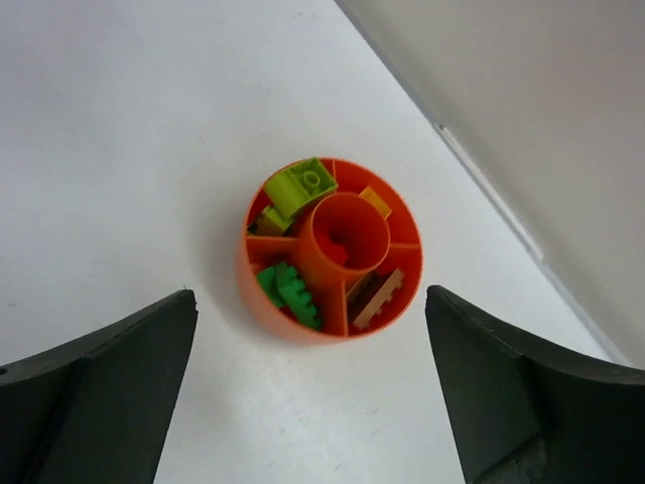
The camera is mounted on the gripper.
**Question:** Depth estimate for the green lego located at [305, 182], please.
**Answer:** Roughly 30.3 centimeters.

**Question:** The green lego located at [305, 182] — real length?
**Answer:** It measures roughly 5.1 centimeters.

